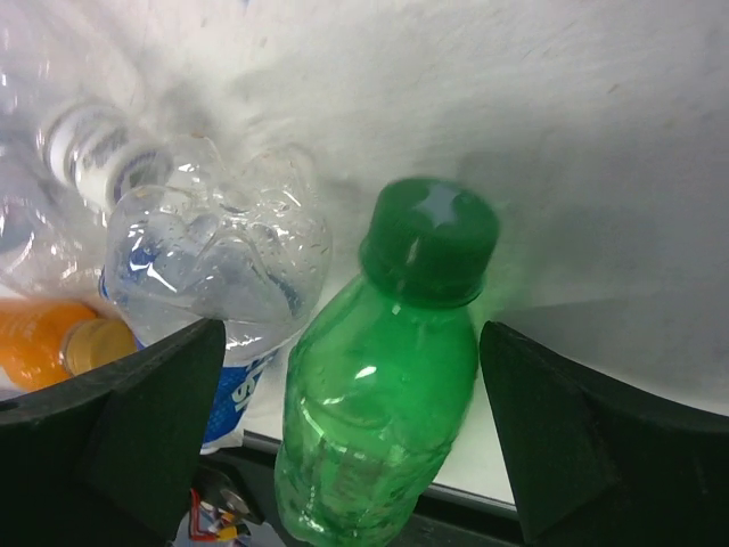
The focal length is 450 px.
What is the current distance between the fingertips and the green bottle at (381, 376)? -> approximately 3.1 cm
